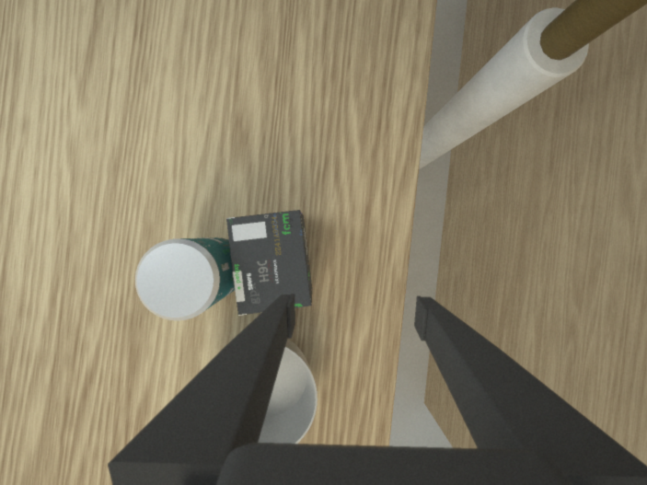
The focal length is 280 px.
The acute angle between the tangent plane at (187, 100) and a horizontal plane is 0 deg.
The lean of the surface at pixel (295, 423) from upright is 12 deg.
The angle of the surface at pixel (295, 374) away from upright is 90 deg.
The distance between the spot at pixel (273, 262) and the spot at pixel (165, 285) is 4in.
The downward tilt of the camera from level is 88 deg.
